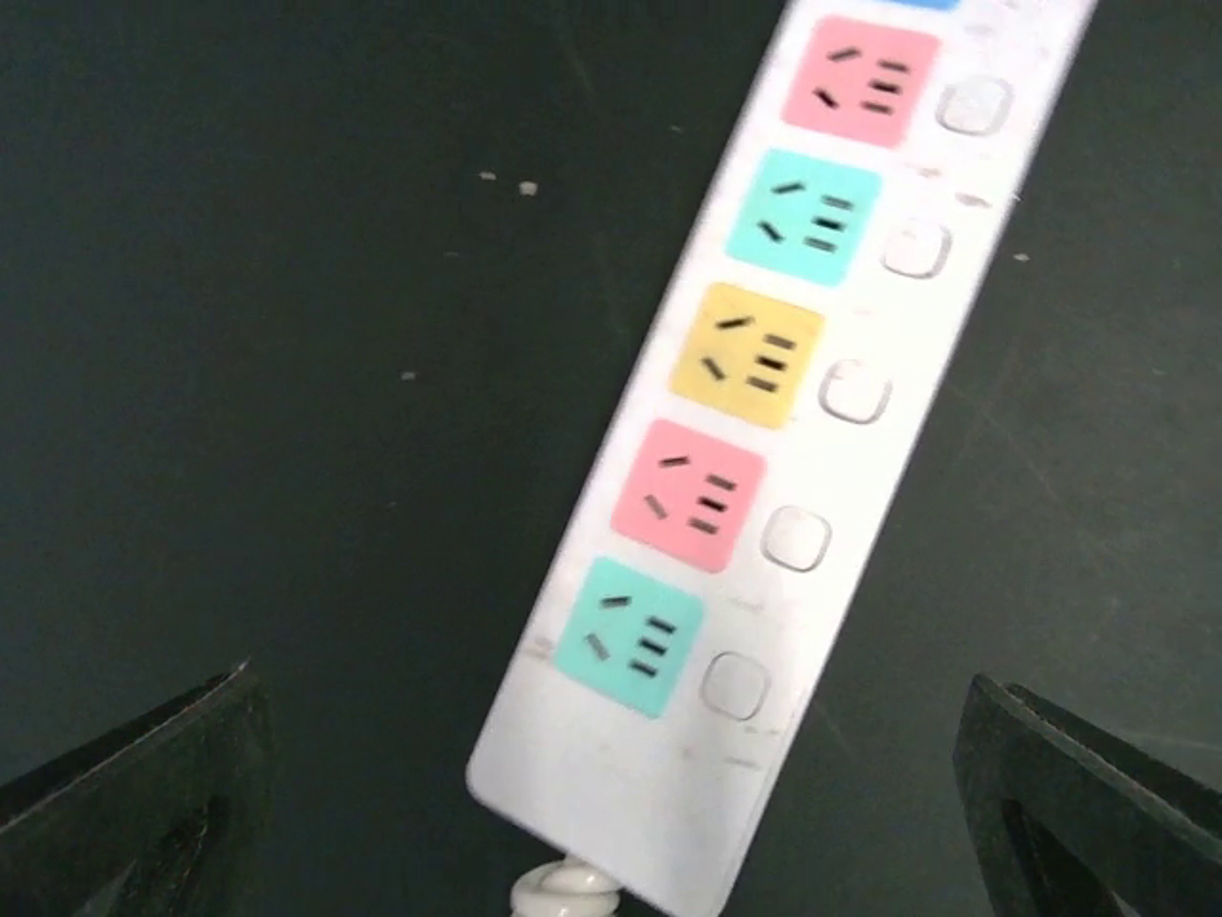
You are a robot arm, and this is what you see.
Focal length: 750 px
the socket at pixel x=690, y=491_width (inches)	1.3
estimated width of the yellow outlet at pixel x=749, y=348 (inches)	1.3
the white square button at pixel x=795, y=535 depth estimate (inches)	7.7
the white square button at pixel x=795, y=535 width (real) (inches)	0.6
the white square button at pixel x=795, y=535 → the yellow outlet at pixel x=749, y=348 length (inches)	2.1
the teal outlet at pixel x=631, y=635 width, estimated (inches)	1.3
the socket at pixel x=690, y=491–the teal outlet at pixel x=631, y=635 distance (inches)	1.7
